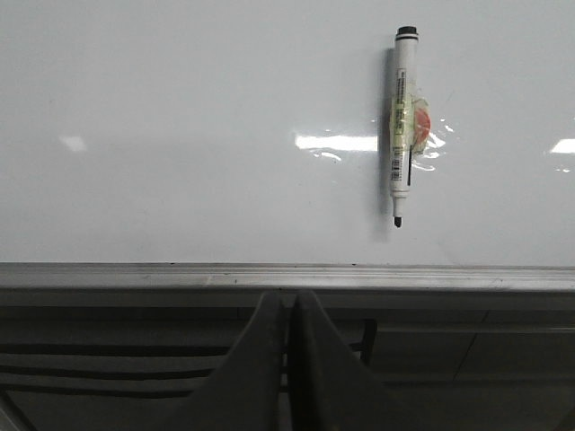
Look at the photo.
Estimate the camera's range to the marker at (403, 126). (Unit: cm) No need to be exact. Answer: 30cm
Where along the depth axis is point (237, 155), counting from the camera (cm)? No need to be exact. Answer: 32cm
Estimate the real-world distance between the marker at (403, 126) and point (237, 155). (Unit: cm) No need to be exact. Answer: 12cm
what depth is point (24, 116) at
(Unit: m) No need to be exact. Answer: 0.32m
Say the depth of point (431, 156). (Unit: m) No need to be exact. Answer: 0.33m
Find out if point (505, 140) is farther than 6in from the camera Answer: yep
